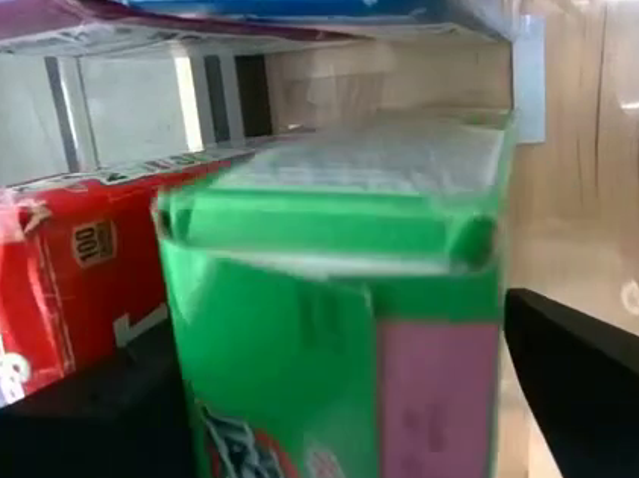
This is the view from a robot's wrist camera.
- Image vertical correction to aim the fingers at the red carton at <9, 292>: Up
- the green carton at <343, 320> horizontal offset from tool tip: 0.3 in left
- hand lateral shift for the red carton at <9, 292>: 2.2 in left
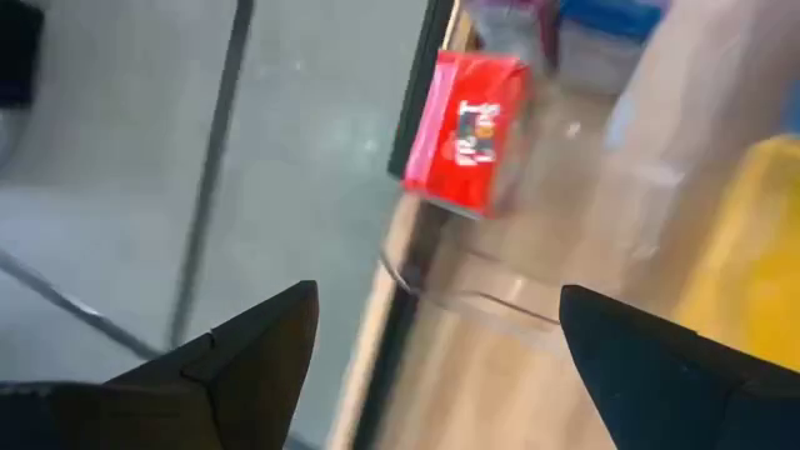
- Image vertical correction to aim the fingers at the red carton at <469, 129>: Up
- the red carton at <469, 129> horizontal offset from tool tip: 0.7 in right
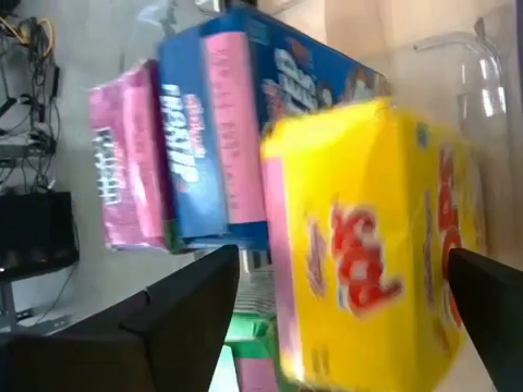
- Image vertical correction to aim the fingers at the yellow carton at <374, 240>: Up
